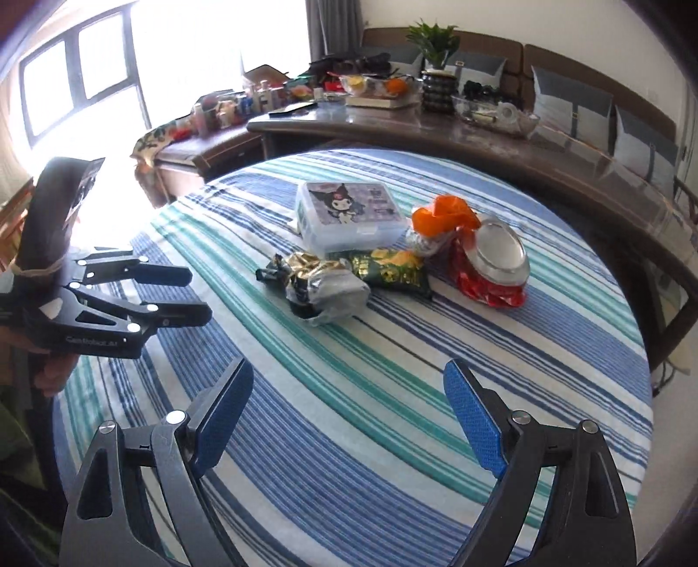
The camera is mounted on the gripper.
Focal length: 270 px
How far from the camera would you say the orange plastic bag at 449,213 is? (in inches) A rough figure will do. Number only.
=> 6
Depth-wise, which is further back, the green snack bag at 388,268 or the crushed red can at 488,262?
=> green snack bag
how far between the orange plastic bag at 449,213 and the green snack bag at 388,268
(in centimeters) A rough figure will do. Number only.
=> 6
